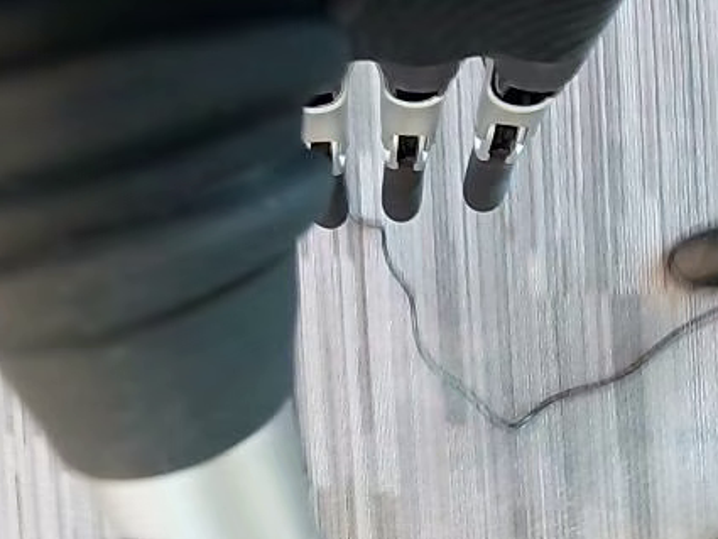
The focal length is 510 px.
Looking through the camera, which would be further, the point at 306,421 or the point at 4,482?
the point at 4,482

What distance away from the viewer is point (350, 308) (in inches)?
26.19

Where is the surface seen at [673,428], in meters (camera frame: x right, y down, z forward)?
(0.325, 0.164, 0.523)

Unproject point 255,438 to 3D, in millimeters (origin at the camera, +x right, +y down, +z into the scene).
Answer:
(-14, 23, 70)

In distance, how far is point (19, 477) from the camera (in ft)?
3.381

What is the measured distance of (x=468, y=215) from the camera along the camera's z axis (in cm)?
59.6

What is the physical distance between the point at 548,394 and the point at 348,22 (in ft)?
1.880

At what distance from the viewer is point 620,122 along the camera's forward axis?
53.1cm

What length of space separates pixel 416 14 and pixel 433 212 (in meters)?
0.548

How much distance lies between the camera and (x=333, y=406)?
0.683 m

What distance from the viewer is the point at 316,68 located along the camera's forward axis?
0.199 ft

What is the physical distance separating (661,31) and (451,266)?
0.326 metres

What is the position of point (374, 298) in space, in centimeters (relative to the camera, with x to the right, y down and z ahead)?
(2.0, 3.7, 65.1)

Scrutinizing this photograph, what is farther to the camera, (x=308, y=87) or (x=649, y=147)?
(x=649, y=147)

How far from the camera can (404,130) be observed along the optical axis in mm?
145

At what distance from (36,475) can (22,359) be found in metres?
1.175

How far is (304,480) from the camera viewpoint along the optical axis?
3.24 inches

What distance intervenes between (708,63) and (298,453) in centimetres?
59.7

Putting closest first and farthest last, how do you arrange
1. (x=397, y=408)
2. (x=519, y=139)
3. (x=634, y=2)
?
(x=519, y=139)
(x=634, y=2)
(x=397, y=408)

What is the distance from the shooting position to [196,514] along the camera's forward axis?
6.6 centimetres

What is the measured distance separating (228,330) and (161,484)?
0.020m

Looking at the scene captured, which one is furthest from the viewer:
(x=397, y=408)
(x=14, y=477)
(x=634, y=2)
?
(x=14, y=477)

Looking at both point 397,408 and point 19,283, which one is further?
point 397,408
